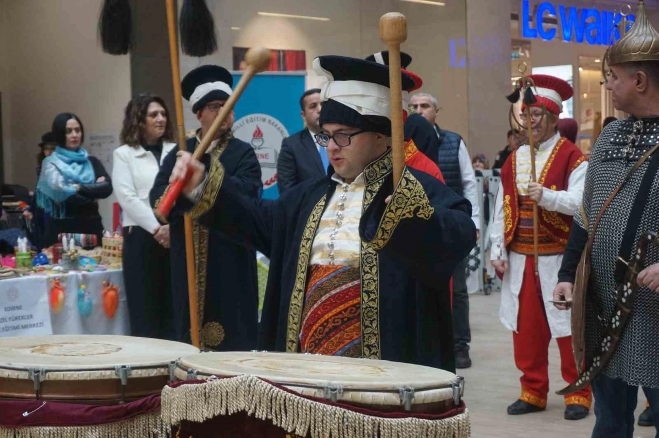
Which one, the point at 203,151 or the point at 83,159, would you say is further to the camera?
the point at 83,159

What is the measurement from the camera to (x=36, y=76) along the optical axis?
1343 centimetres

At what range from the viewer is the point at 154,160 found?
6078 millimetres

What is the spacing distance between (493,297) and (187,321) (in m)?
6.21

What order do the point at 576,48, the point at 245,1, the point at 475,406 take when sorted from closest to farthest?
the point at 475,406, the point at 245,1, the point at 576,48

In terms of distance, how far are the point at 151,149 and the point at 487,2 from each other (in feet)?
30.2

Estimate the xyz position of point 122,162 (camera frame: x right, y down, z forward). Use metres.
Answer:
(-1.30, -0.36, 6.00)

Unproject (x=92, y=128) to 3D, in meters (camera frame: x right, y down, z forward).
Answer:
(-3.04, -1.16, 12.31)

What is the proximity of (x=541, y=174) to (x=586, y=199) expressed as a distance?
70.9 inches

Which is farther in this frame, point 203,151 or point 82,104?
point 82,104

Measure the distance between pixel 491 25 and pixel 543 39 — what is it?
2.21 m

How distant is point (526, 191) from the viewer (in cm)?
538

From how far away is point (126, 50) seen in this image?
14.0 feet

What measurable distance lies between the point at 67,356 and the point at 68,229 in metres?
4.47

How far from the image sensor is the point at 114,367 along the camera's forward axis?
2.60 m

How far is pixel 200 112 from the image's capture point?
4.82m

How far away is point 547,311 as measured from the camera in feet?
17.4

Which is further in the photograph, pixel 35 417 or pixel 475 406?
pixel 475 406

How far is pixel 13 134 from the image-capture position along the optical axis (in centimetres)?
1407

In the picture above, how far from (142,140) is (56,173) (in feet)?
3.83

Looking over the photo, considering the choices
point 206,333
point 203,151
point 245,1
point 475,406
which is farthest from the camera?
point 245,1

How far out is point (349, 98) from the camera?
2.85m

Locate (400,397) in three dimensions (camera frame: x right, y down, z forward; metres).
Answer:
(0.16, 0.40, 2.15)
